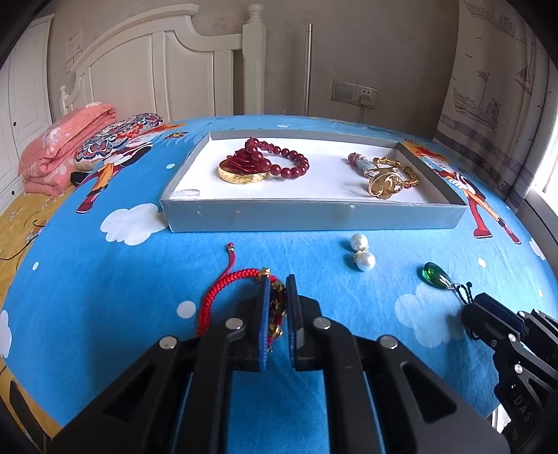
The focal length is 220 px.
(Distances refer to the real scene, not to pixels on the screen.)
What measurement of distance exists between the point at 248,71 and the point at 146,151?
555 millimetres

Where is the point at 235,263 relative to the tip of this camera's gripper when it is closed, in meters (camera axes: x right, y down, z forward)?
(-0.029, -0.011, 0.015)

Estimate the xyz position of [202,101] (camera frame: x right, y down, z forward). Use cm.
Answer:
(-31.6, -53.1, 73.7)

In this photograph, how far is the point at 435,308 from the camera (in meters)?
0.116

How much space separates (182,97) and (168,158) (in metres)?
0.693

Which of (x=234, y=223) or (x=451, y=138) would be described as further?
(x=451, y=138)

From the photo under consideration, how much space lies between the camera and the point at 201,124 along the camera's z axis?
1.268 ft

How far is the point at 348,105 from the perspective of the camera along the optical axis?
0.700m

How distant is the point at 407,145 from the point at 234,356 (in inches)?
19.26

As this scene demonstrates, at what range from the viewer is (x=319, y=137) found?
28.0 centimetres

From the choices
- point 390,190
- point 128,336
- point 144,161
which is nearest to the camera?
point 128,336

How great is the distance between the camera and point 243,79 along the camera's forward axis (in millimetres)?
666

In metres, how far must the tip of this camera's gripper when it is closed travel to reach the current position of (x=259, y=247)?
0.037

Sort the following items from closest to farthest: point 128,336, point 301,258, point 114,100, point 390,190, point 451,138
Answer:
point 128,336
point 301,258
point 390,190
point 451,138
point 114,100

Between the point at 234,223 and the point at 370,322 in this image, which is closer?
the point at 370,322

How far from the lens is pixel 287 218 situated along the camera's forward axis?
0.159 meters

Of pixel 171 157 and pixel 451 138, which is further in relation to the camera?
pixel 451 138

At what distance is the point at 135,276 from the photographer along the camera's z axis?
130 millimetres

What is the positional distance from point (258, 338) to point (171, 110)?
3.363ft

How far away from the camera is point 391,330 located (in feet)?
0.356

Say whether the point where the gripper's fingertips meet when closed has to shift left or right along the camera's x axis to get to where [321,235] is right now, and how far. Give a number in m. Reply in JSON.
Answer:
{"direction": "right", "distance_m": 0.034}

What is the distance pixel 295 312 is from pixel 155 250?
125mm

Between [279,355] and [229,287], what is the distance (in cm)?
5.3

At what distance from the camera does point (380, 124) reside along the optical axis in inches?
28.28

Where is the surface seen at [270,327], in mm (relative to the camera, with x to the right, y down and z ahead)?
(-4, 52, 107)

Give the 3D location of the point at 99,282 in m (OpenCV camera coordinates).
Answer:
(-0.139, 0.041, 0.121)

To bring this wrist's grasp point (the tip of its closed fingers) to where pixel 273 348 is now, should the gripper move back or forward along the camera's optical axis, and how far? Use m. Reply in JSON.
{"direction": "back", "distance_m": 0.027}
